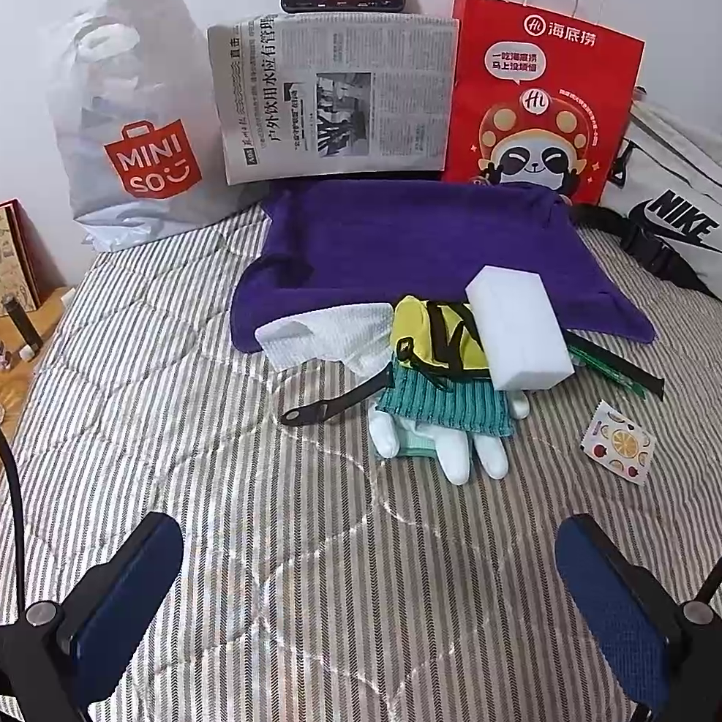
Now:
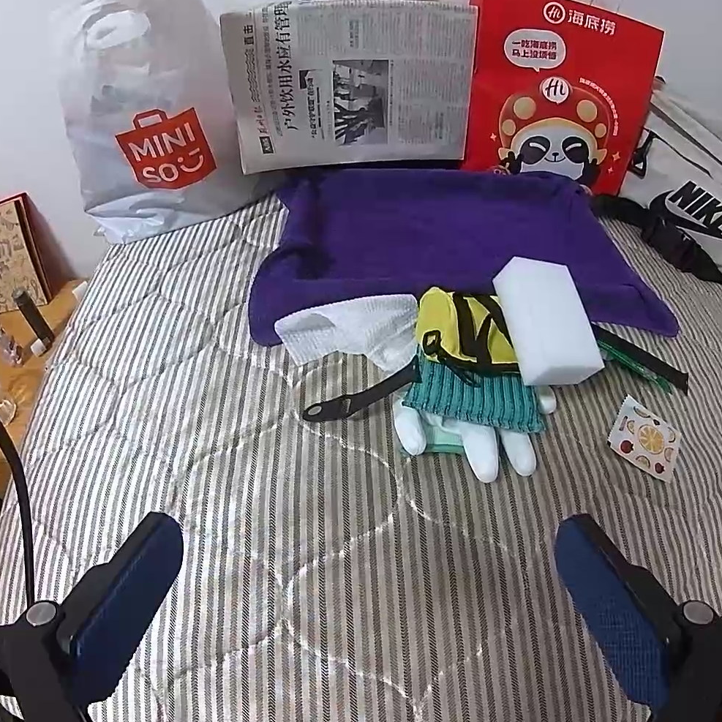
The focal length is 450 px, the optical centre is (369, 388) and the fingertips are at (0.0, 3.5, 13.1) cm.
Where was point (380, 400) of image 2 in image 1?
[355, 405]
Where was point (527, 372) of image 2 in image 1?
[498, 378]
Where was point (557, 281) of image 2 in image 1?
[528, 289]
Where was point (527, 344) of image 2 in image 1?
[499, 350]
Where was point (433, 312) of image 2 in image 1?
[407, 320]
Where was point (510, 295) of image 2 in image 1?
[482, 303]
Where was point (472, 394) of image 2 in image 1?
[444, 399]
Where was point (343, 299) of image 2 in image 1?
[321, 307]
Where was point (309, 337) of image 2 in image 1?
[288, 344]
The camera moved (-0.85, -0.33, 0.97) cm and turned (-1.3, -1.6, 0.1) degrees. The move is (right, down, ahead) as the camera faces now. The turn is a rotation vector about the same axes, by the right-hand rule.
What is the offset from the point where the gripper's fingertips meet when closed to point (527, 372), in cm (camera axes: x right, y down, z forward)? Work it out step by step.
Same point in image 1: (498, 378)
Lens distortion: too large to triangulate
Depth by eye: about 26.8 cm
Right of the camera: about 9.8 cm
Down from the camera: about -1.0 cm
From the fingertips = (right, down, depth) - fingertips = (9.8, -1.0, 26.8) - (0.0, 3.5, 13.1) = (9.8, -4.5, 13.7) cm
If I closed now, would that point be between the fingertips? no
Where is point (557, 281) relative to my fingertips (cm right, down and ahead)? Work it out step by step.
Same point in image 1: (528, 289)
Lens distortion: too large to triangulate
Depth by eye: about 28.0 cm
Right of the camera: about 12.7 cm
Down from the camera: about -7.3 cm
From the fingertips = (right, down, depth) - fingertips = (12.7, -7.3, 28.0) - (0.0, 3.5, 13.1) = (12.7, -10.8, 14.9) cm
If I closed now, would that point be between the fingertips? no
